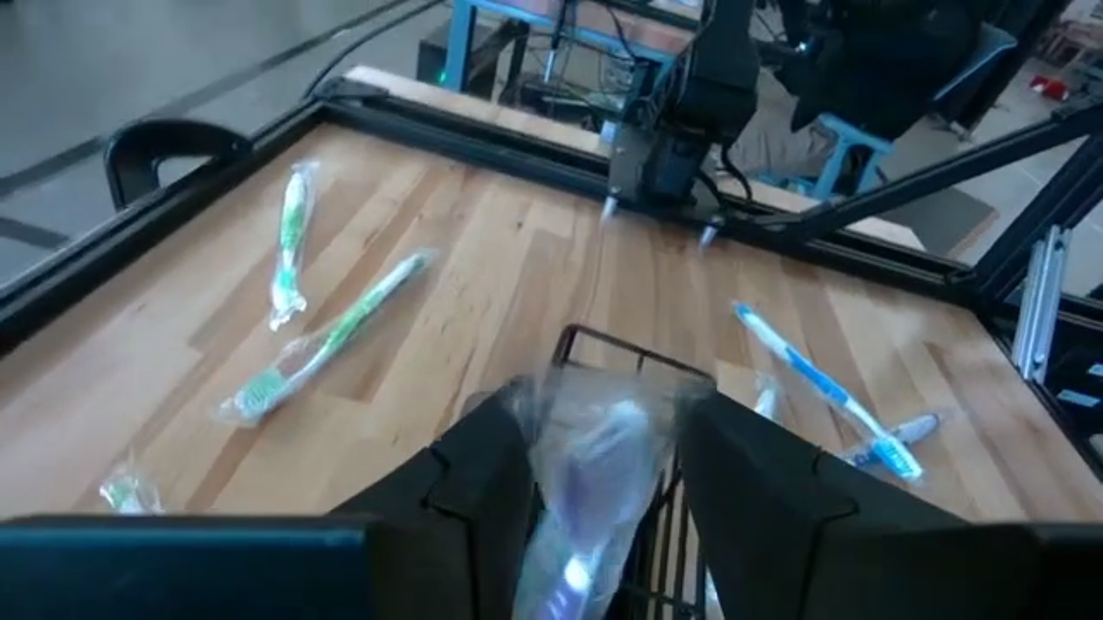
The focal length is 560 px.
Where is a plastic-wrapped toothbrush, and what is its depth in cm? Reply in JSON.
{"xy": [890, 450], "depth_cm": 37.4}
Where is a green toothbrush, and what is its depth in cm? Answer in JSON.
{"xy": [288, 302], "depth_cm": 35.7}
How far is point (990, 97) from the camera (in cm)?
486.3
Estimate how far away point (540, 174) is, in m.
0.587
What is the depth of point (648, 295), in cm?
47.9
